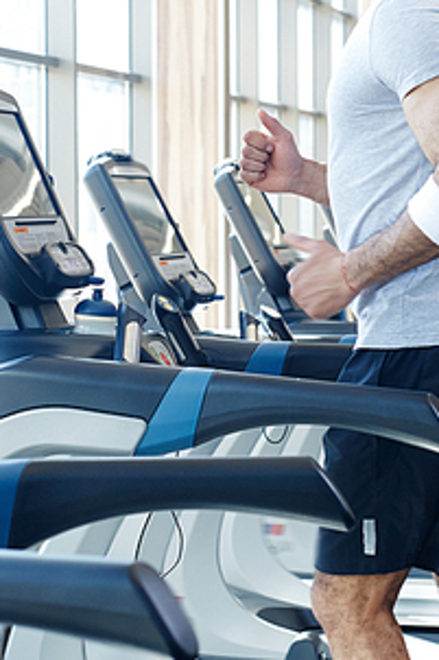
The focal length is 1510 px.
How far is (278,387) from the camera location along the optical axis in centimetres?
203

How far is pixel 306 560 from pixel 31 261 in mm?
1763

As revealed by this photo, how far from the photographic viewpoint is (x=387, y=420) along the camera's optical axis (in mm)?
1779

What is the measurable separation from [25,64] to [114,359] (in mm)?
4035

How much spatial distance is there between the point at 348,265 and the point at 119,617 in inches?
36.9

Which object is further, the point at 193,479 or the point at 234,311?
the point at 234,311

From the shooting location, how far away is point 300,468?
145cm

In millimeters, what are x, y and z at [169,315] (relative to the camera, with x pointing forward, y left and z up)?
(2860, 95, 28)

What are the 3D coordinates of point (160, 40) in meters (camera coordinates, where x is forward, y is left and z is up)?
(7.21, 0.29, 1.40)

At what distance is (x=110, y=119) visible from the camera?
7.12 meters

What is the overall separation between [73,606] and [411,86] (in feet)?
3.15

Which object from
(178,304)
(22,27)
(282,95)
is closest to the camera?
(178,304)

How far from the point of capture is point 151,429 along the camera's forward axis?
7.30 feet

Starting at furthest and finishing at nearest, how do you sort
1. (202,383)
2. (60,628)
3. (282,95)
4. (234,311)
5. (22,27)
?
(282,95), (234,311), (22,27), (202,383), (60,628)

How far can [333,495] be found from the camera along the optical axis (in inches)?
56.7

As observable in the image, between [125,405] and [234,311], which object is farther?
[234,311]

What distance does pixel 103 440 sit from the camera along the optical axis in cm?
229

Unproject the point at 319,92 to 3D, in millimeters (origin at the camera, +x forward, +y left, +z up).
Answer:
(10765, -723, 1703)

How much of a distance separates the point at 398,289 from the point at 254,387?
0.95 feet

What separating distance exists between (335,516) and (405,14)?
0.69 m

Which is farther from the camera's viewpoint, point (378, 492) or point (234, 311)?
point (234, 311)

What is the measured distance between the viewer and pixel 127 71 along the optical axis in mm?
7244

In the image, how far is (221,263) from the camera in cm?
712
